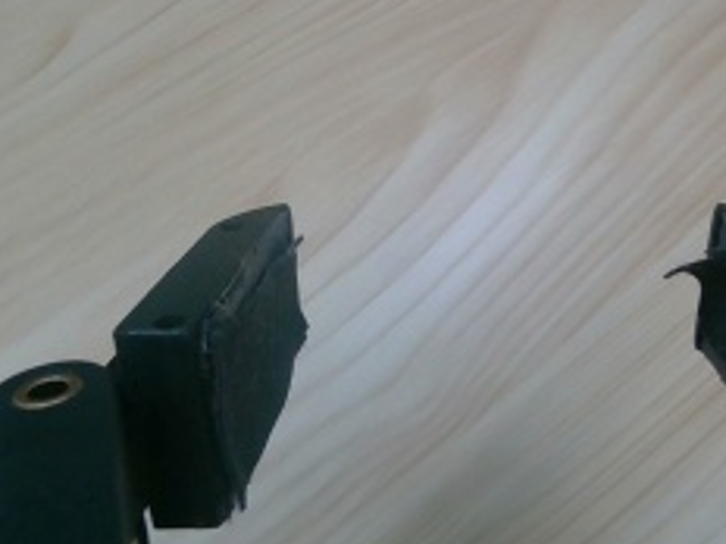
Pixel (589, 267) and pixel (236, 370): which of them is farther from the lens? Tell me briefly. Between pixel (589, 267) and pixel (236, 370), the object deeper in the scene is pixel (589, 267).
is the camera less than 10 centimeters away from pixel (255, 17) No
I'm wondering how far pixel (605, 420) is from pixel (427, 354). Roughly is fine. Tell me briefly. The direct distance between pixel (427, 354) and pixel (605, 420) works out to 4 centimeters.
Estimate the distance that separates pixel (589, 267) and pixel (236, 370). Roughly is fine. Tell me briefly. Pixel (589, 267) and pixel (236, 370) are 11 centimeters apart.
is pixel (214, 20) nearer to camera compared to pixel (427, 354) No
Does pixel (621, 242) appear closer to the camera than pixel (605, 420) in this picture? No
